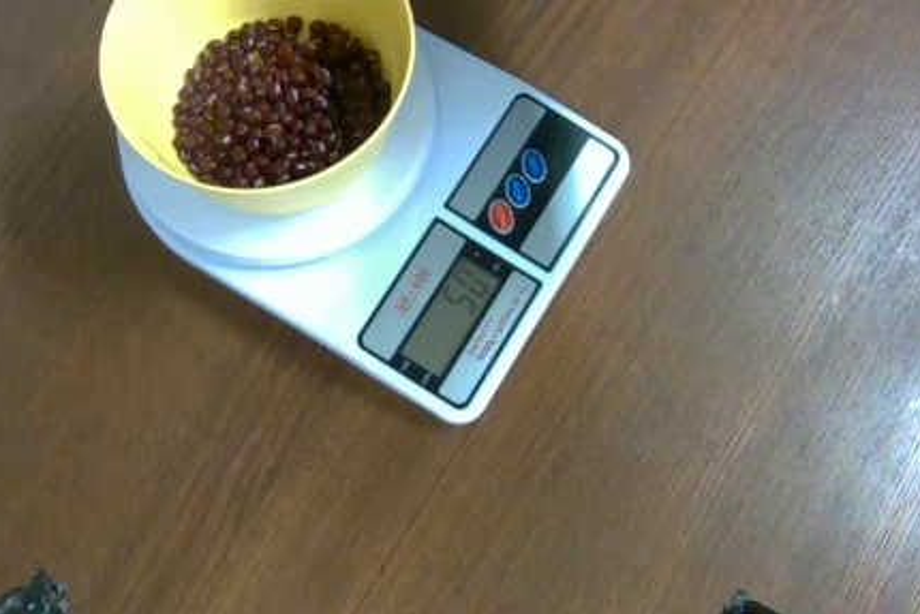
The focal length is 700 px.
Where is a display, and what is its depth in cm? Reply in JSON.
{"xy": [467, 292], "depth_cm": 30.5}
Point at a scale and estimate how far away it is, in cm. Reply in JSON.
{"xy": [414, 270], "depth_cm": 30.4}
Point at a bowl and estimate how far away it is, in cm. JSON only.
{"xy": [157, 31], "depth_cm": 28.1}
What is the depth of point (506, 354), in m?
0.302
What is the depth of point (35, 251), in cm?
34.0
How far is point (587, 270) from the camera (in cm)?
32.4
